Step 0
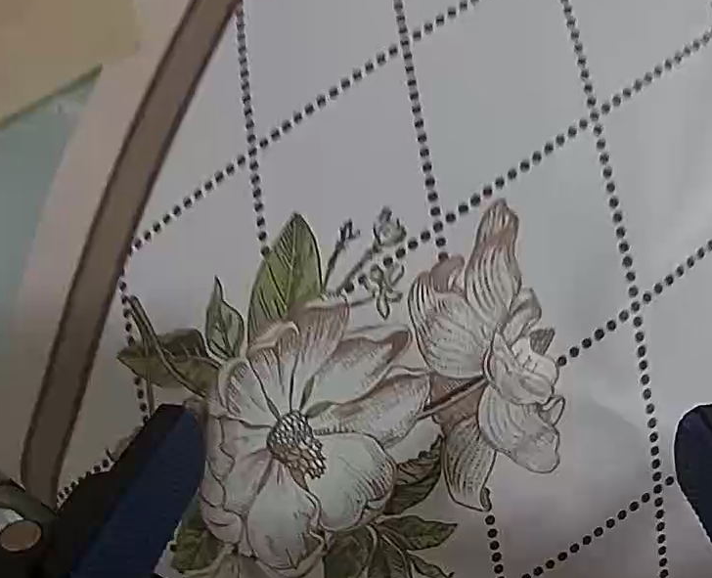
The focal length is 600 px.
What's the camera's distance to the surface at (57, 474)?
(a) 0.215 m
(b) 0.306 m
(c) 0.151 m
a
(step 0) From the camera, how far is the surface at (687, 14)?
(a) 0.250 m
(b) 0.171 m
b
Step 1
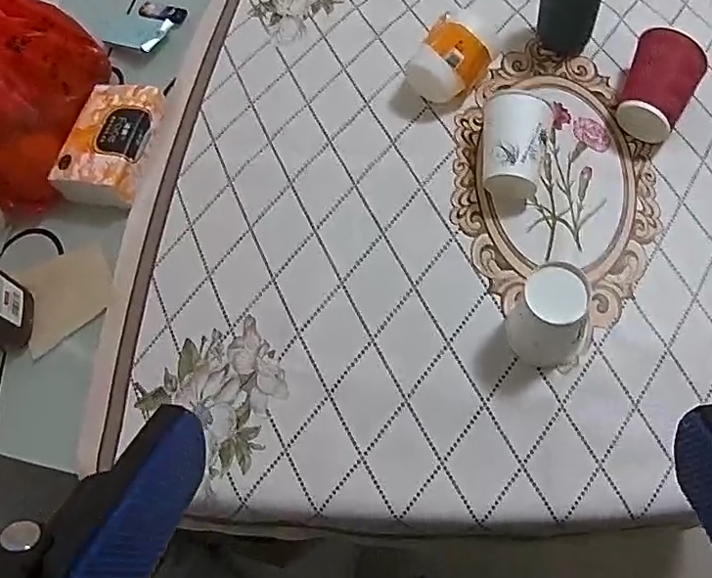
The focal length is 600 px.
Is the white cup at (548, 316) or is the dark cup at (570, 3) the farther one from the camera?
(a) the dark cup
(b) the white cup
a
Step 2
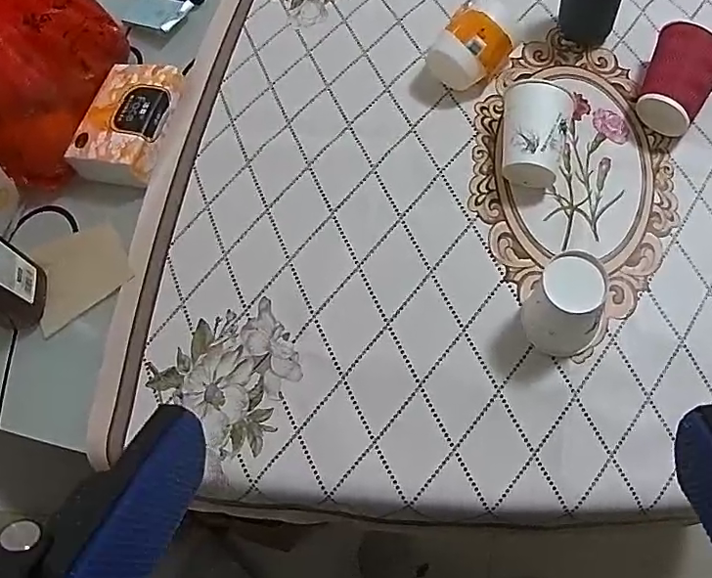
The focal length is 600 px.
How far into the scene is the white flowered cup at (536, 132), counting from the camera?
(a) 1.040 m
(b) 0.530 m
b
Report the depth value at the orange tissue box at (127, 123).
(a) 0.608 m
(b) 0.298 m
a
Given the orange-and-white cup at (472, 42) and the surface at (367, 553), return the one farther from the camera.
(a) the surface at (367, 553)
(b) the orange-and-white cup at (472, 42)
a
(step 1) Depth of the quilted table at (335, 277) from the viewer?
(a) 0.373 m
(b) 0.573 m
b
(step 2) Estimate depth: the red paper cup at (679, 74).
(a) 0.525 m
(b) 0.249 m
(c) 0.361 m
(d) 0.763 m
a
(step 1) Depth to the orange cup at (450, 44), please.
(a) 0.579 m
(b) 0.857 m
a
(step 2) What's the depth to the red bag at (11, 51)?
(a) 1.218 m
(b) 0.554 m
b
